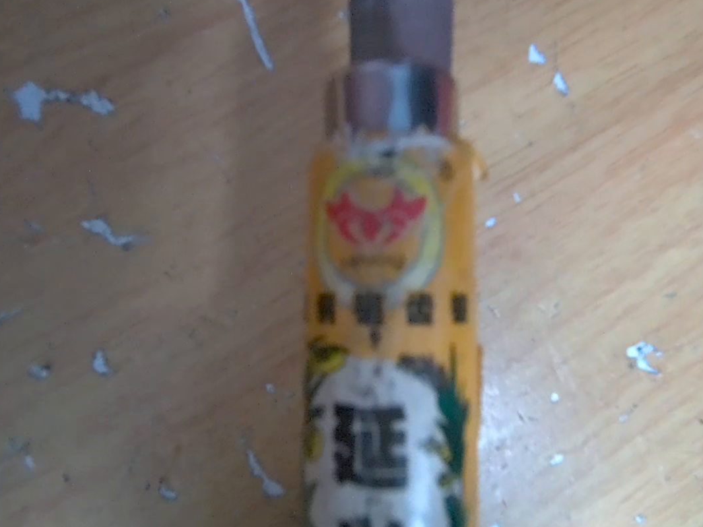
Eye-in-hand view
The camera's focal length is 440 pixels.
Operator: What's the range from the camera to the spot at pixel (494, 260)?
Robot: approximately 9.3 centimeters
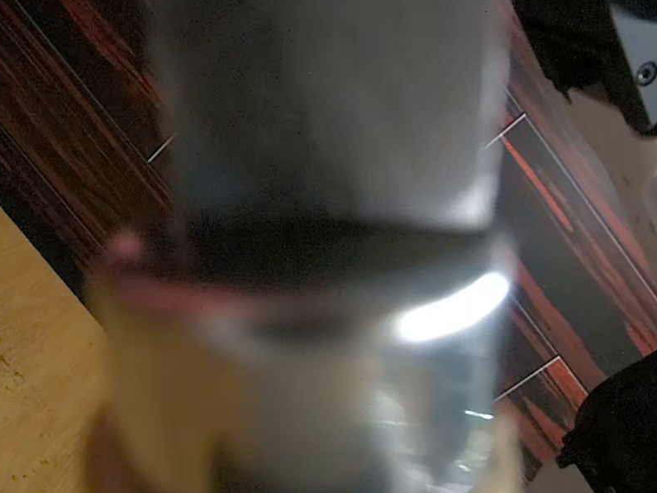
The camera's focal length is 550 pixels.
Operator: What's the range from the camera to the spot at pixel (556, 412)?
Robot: approximately 64.6 centimeters
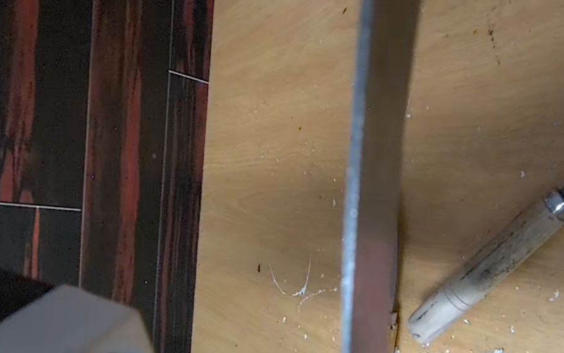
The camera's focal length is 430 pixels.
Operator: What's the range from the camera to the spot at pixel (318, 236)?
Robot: approximately 44.1 centimeters
